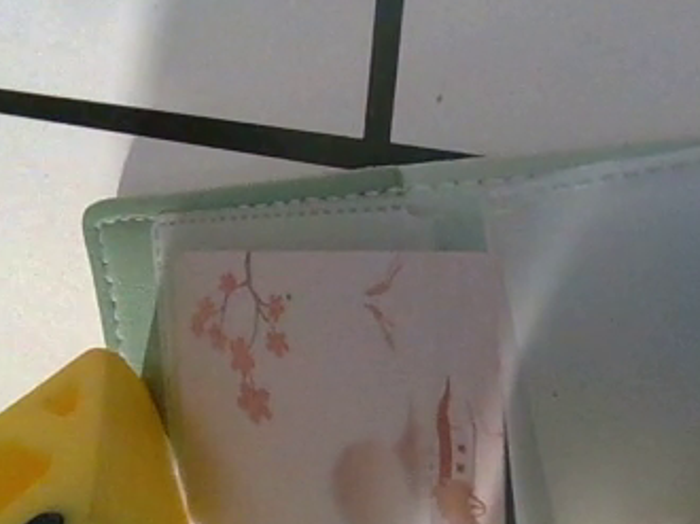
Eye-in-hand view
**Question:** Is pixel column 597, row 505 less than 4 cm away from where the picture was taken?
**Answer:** no

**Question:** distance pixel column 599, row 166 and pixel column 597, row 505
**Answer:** 3.8 cm

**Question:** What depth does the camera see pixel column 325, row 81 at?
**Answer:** 10.9 cm

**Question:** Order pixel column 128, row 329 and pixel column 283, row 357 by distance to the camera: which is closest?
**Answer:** pixel column 283, row 357

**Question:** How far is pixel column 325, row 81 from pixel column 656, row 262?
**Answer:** 4.7 cm

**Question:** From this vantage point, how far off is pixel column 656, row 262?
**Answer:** 8.5 cm

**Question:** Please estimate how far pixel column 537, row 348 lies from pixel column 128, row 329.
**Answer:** 6.9 cm

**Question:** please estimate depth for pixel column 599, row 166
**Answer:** 8.9 cm

